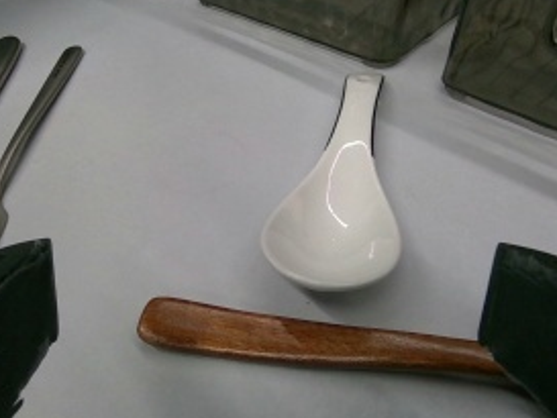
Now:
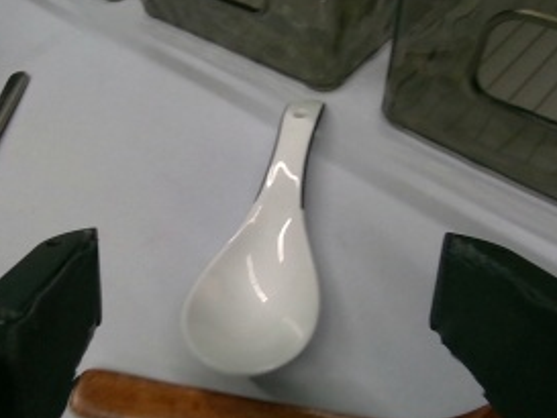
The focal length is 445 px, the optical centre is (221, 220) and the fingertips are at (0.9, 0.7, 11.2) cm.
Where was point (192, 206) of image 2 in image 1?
[257, 160]
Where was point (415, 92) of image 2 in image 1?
[482, 58]
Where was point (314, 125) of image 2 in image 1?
[377, 91]
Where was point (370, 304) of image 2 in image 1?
[448, 247]
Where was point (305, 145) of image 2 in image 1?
[371, 107]
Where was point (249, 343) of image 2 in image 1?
[333, 261]
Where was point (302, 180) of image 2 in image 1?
[372, 133]
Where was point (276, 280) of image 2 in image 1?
[354, 215]
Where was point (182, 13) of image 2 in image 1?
out of view
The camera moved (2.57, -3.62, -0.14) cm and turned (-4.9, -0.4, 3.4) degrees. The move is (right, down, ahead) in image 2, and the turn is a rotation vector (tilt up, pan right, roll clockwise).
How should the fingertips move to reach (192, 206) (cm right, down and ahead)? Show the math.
In image 1: (257, 160)
Lens distortion: small
Without the rotation = (257, 160) rotated by (4.9, 0.4, -3.4) degrees = (256, 119)
Parallax in y = 119 - 206 = -87 px
Pixels from centre = 119 - 220 = -101 px
Depth = (focal length * move down - pixels from centre * move ahead) / parallax = (445 * (-3.62) - (-101) * (-0.14)) / (-87) = (-1610.9 - 14.14) / (-87) = -1625.04 / (-87) = 18.7 cm
Right of the camera = (x - centre x) * depth / focal length = (192 - 221) * 18.7 / 445 = -1.2 cm
Down from the camera = (y - centre y) * depth / focal length = (206 - 220) * 18.7 / 445 = -0.6 cm
Offset = (right, down, depth) - fingertips = (-1.2, -0.6, 18.7) - (0.9, 0.7, 11.2) = (-2.1, -1.3, 7.5) cm
Would closing now pinch that exact spot? no
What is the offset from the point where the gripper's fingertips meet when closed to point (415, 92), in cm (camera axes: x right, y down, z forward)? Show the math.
In image 1: (482, 58)
Lens distortion: small
Without the rotation = (482, 58) rotated by (4.9, 0.4, -3.4) degrees = (484, -4)
Parallax in y = -4 - 92 = -96 px
Pixels from centre = -4 - 220 = -224 px
Depth = (focal length * move down - pixels from centre * move ahead) / parallax = (445 * (-3.62) - (-224) * (-0.14)) / (-96) = (-1610.9 - 31.36) / (-96) = -1642.26 / (-96) = 17.1 cm
Right of the camera = (x - centre x) * depth / focal length = (415 - 221) * 17.1 / 445 = 7.5 cm
Down from the camera = (y - centre y) * depth / focal length = (92 - 220) * 17.1 / 445 = -4.9 cm
Offset = (right, down, depth) - fingertips = (7.5, -4.9, 17.1) - (0.9, 0.7, 11.2) = (6.6, -5.6, 5.9) cm
Would closing now pinch that exact spot? no
